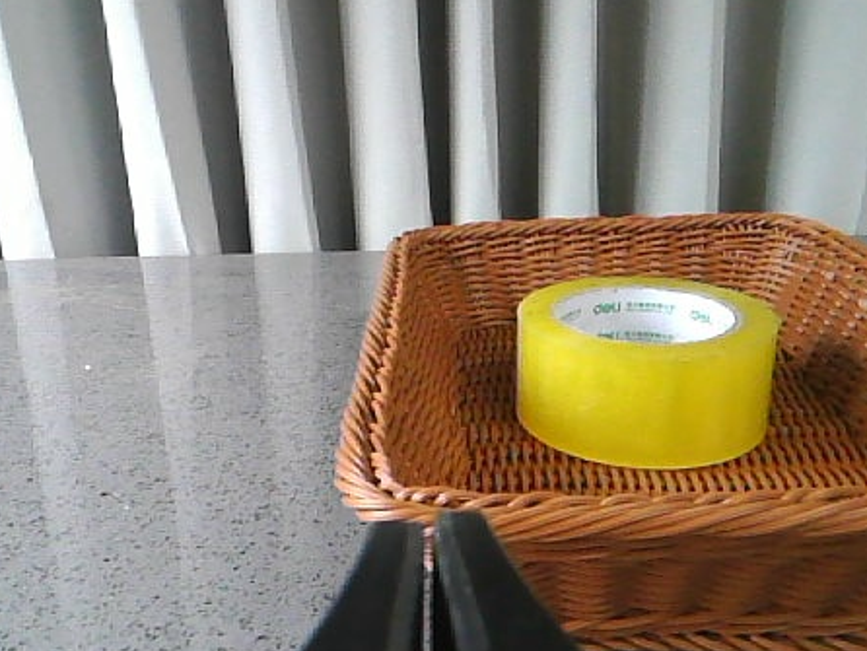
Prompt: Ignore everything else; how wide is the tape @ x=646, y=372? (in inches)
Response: 4.2 inches

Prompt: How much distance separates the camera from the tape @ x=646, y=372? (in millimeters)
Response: 376 millimeters

